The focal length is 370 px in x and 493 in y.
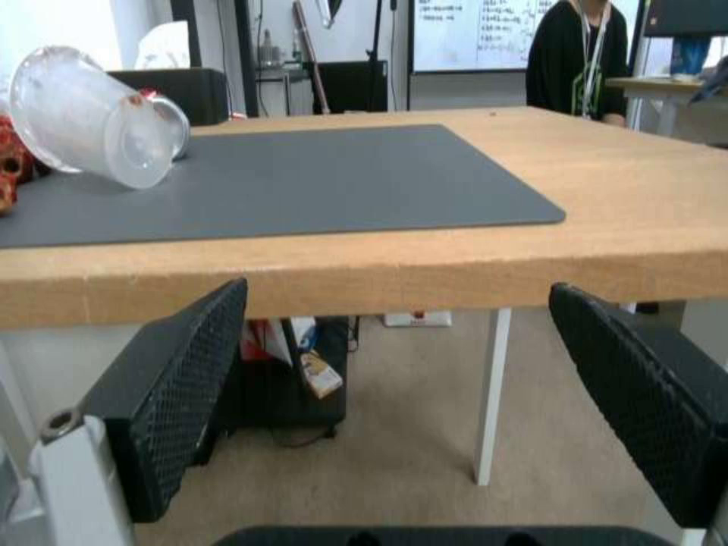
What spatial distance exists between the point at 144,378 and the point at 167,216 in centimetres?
20.7

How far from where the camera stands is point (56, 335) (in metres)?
0.941

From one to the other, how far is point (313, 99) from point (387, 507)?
2.298 meters

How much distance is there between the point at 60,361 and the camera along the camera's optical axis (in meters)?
0.964

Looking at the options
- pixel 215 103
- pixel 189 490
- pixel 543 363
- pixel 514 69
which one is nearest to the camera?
pixel 215 103

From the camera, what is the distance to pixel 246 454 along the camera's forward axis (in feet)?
3.629

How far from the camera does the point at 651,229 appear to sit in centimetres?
19.6

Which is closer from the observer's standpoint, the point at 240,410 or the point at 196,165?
the point at 196,165

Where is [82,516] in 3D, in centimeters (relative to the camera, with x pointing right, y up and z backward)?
(-4.3, -2.7, -5.4)

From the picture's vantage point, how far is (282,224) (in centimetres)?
22.7

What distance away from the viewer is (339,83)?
2.691 meters

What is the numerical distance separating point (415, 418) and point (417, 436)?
0.068 metres

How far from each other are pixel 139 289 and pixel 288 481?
0.965 metres

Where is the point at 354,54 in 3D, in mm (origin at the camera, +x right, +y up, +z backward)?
(-93, 1182, -2647)

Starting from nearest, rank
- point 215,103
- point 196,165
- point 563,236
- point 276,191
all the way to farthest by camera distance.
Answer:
point 563,236
point 276,191
point 196,165
point 215,103

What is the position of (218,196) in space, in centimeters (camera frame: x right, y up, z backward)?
(-11.7, 4.5, -28.7)

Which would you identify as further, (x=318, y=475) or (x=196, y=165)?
(x=318, y=475)

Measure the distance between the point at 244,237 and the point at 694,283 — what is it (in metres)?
0.233

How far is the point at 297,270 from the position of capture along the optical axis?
179 mm

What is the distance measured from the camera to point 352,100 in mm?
2723

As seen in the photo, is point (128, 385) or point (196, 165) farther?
point (196, 165)

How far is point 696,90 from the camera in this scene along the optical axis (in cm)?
98.5

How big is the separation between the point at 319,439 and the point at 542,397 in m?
0.758
